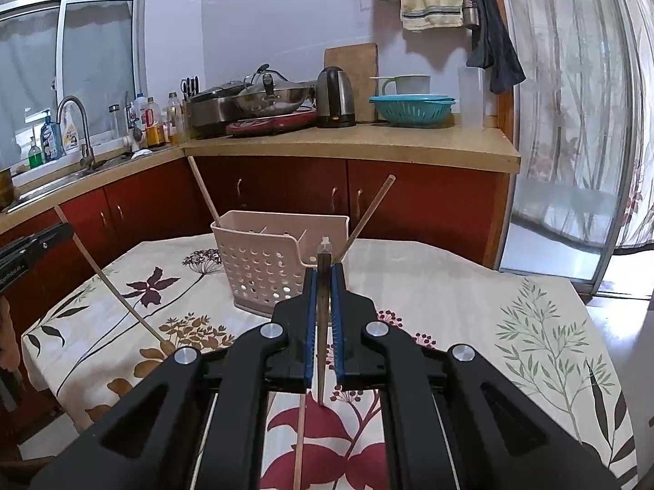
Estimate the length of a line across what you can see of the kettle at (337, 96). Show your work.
True span ≈ 13.4 cm
Opposite edges: (315, 97), (352, 96)
Span in the image = sqrt((352 - 315)^2 + (97 - 96)^2) = 37 px
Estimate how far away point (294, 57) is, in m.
1.24
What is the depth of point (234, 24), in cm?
133.5
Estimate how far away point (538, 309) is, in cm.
31.3
